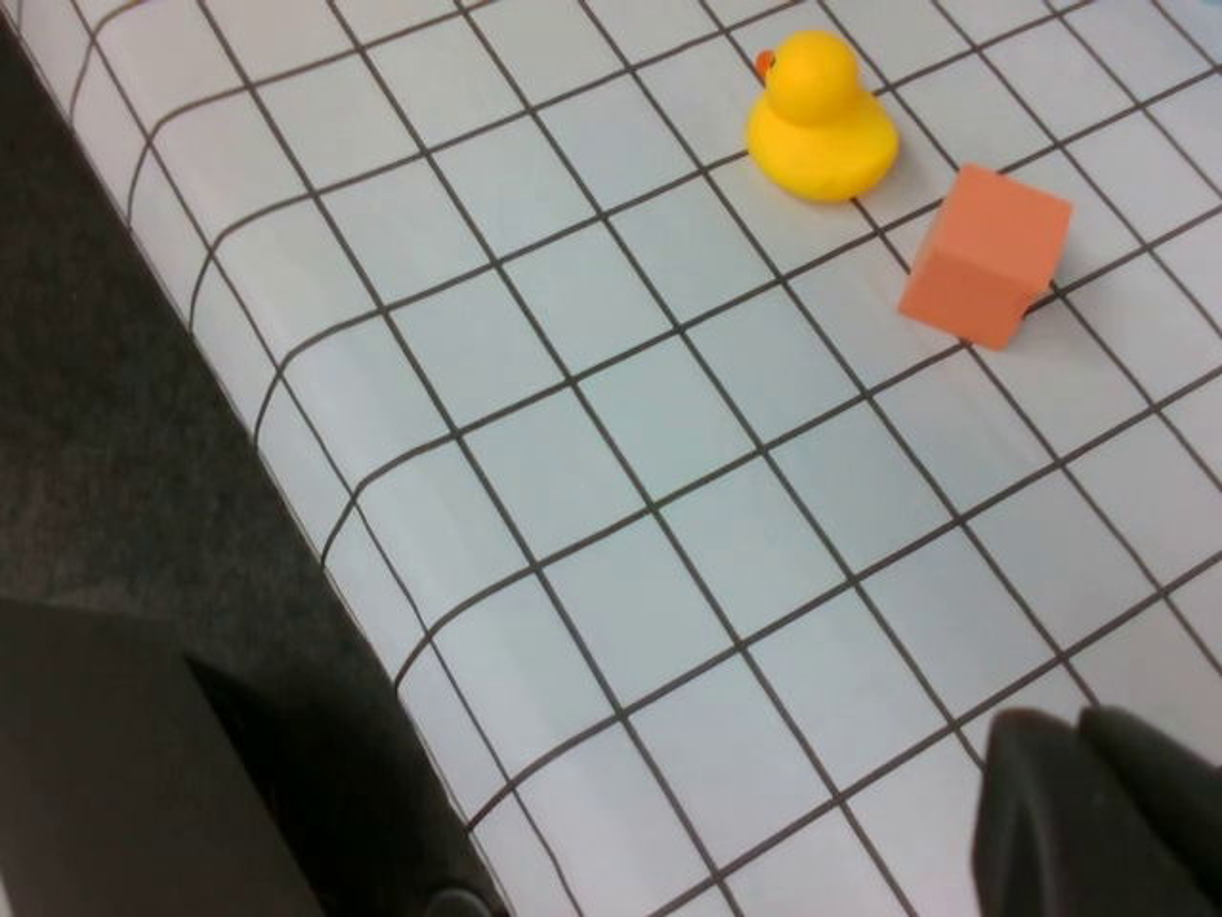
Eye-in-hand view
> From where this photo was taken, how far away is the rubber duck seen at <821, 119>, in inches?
14.8
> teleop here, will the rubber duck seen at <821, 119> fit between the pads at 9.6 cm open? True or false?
true
